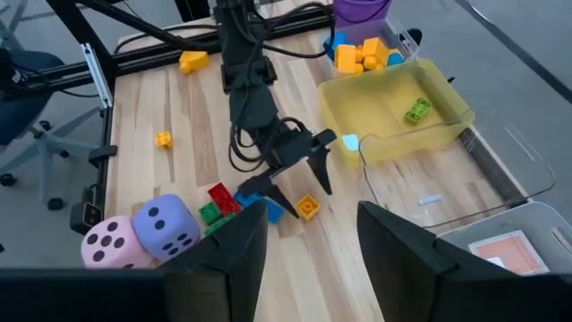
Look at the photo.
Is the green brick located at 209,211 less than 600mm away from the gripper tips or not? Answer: yes
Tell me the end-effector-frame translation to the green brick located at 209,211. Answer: 151mm left; 213mm down; 365mm forward
